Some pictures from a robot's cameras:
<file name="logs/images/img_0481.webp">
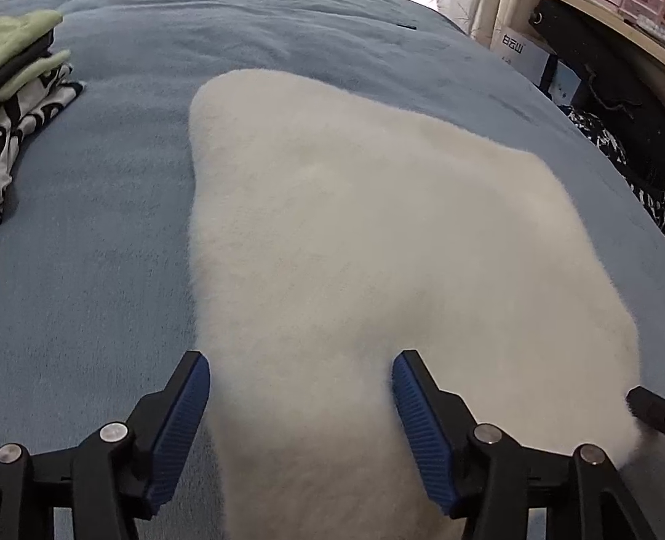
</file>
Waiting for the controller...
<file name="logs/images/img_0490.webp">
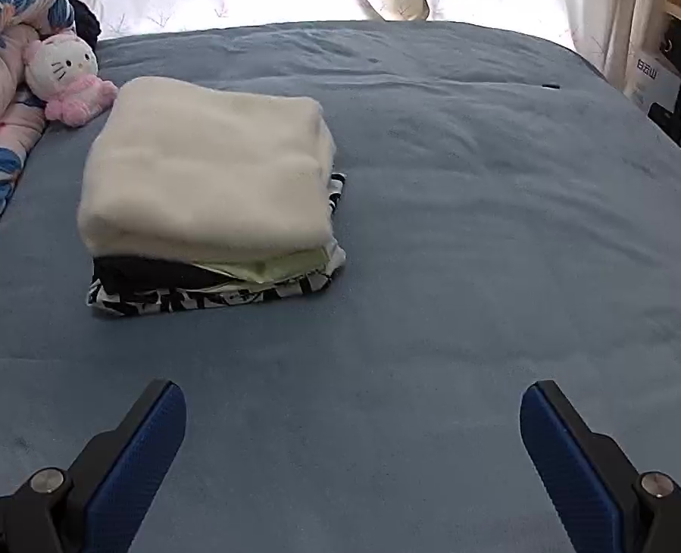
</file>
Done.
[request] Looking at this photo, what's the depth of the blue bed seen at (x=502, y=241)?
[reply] Approximately 0.613 metres.
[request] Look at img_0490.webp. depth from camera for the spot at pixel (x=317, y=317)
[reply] The spot at pixel (x=317, y=317) sits about 0.524 metres away.
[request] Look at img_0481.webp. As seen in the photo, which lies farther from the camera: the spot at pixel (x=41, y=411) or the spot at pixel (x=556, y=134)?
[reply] That would be the spot at pixel (x=556, y=134).
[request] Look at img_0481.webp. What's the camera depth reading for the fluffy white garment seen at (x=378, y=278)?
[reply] The camera is 0.140 metres from the fluffy white garment seen at (x=378, y=278).
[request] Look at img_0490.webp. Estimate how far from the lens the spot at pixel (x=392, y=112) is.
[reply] 0.818 metres from the camera.
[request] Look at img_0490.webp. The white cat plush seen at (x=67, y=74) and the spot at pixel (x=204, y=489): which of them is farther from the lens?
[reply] The white cat plush seen at (x=67, y=74), by depth.
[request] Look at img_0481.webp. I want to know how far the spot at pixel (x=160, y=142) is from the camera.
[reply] About 0.275 metres from the camera.
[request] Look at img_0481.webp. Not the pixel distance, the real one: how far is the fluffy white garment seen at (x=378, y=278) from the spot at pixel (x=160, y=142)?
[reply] They're about 0.232 metres apart.
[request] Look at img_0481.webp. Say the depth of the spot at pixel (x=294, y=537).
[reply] 0.089 metres or so.
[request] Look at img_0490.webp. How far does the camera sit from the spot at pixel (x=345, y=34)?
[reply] Close to 1.113 metres.
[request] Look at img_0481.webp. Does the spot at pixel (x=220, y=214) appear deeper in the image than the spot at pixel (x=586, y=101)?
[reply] no
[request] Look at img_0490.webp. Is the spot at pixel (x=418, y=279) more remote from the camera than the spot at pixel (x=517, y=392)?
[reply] yes
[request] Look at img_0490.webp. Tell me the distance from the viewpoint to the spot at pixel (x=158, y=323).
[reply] It's 0.512 metres away.
